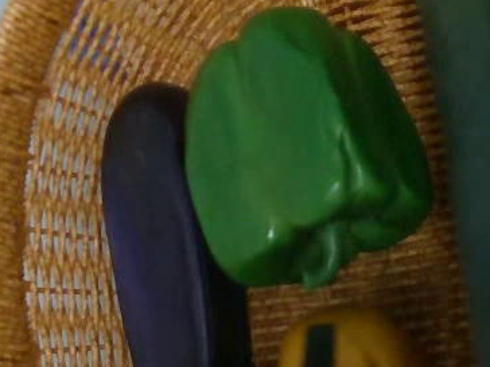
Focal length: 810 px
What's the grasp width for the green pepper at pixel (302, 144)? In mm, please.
About 74 mm.
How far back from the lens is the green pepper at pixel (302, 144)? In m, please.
About 0.235 m.
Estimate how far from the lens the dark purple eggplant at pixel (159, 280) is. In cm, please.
About 27.4 cm.
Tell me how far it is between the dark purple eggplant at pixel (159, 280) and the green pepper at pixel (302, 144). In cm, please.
About 7.5 cm.
